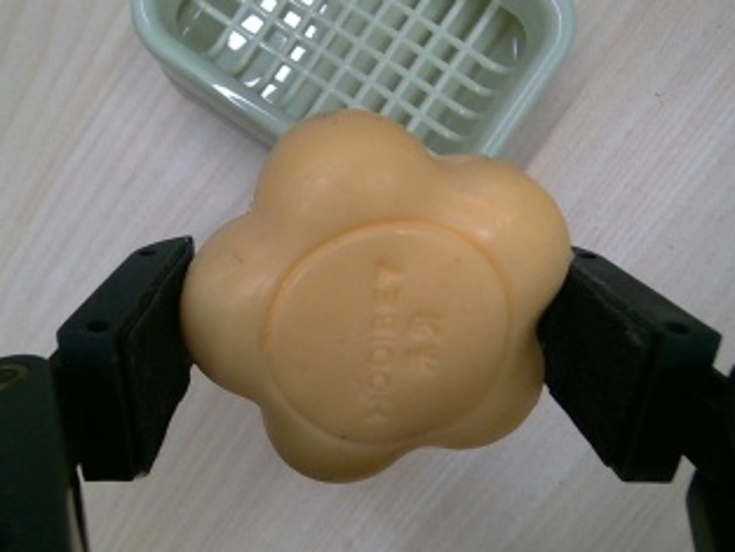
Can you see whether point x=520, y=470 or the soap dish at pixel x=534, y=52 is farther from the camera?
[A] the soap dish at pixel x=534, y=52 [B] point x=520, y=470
B
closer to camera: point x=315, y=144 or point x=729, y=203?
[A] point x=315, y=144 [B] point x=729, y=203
A
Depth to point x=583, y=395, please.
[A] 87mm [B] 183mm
A
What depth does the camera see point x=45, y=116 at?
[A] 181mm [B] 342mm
A
